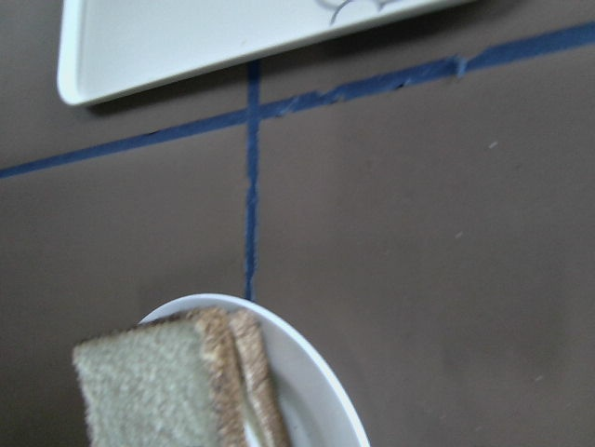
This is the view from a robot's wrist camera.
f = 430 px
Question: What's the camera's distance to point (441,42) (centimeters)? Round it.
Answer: About 22 centimeters

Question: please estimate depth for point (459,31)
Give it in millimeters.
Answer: About 220 millimeters

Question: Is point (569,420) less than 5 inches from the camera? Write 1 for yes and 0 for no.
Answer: 0

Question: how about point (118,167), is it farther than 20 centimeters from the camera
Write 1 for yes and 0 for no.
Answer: 1

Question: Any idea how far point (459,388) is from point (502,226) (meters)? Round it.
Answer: About 0.08 meters

